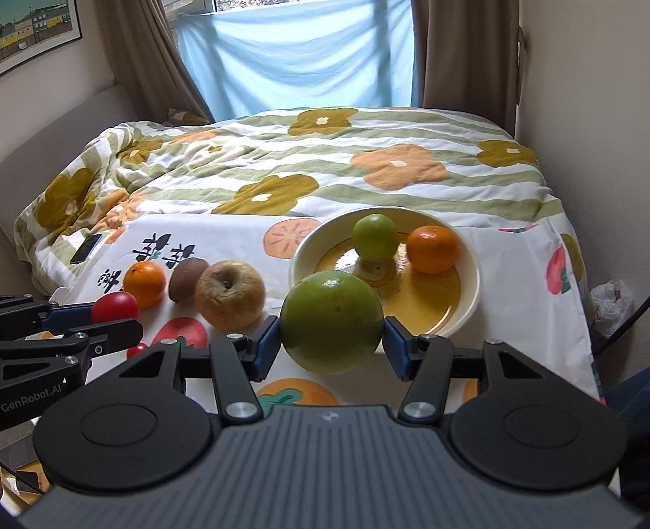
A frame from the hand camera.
Would an on-camera flash light the big green fruit near 331,322 less strongly than the orange mandarin near 433,249?
Options: yes | no
no
From the camera's view, can you rule out the orange mandarin near 433,249 being to the left of the big green fruit near 331,322?
Options: yes | no
yes
